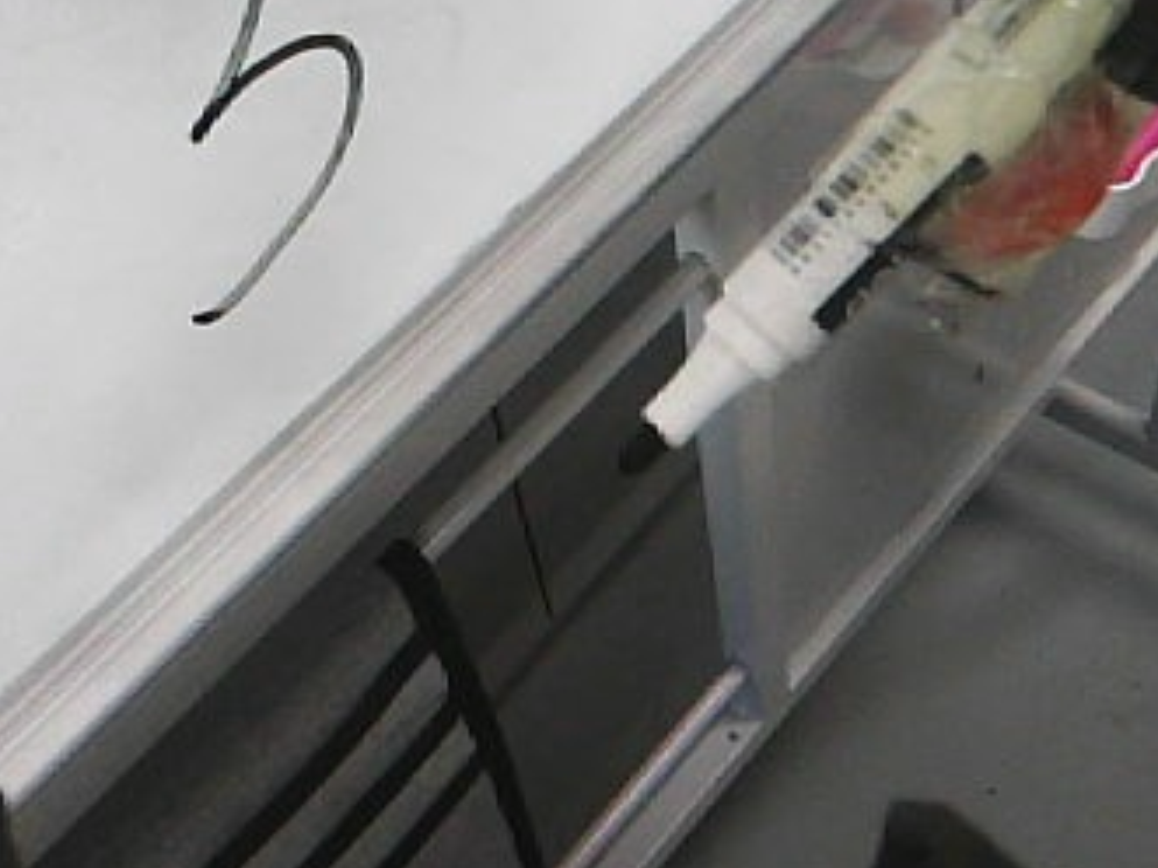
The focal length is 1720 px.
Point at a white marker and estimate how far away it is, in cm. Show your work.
Pixel: (974, 96)
Endpoints: (954, 21), (1045, 113)
Size in the image = √((1045 - 954)² + (113 - 21)²) = 129 px
True size ≈ 1.5 cm
Distance = focal length × true size / size in the image = 1720 × 1.5 / 129 = 20.0 cm
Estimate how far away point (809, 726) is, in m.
1.235
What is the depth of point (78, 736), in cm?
35.5
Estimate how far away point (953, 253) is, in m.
0.211
